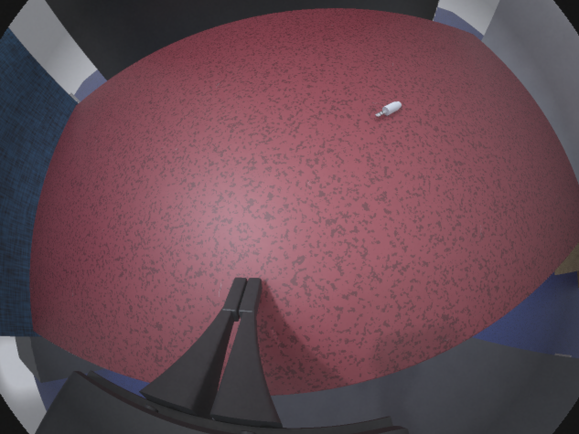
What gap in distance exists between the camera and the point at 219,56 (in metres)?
0.23

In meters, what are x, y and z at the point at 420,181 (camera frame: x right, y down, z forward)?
(0.104, -0.028, 0.145)

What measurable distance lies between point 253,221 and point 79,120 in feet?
1.58

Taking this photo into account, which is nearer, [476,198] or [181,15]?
[476,198]

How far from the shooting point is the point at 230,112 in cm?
18.4

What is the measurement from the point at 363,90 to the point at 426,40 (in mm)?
238

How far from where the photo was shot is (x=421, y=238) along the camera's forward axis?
5.23 inches

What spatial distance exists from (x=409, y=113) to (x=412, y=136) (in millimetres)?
30

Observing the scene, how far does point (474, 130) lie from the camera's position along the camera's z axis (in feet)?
0.51

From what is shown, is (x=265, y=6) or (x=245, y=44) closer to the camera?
(x=245, y=44)

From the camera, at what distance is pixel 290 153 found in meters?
0.16

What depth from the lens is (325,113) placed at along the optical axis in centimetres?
17.2

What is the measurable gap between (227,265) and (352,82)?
0.687 ft

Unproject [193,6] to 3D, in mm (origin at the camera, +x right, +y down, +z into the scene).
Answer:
(-247, -538, 307)

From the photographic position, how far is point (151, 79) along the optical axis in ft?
0.77

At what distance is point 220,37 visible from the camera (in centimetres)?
25.0

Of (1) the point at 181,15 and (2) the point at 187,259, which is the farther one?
(1) the point at 181,15
